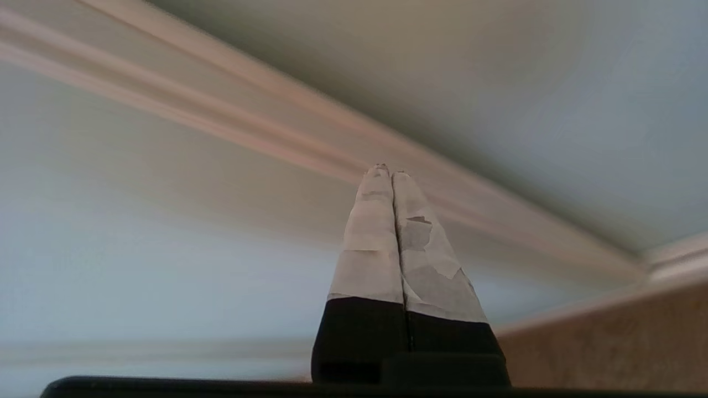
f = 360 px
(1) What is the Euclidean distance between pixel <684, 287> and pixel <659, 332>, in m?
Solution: 0.087
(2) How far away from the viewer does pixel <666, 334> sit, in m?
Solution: 0.589
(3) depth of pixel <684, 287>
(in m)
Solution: 0.573
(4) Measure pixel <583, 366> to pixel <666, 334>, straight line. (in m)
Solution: 0.146
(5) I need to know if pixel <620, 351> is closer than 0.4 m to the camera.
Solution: no
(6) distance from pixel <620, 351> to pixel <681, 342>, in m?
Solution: 0.088
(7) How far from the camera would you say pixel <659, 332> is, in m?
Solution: 0.595
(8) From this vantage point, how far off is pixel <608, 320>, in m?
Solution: 0.648
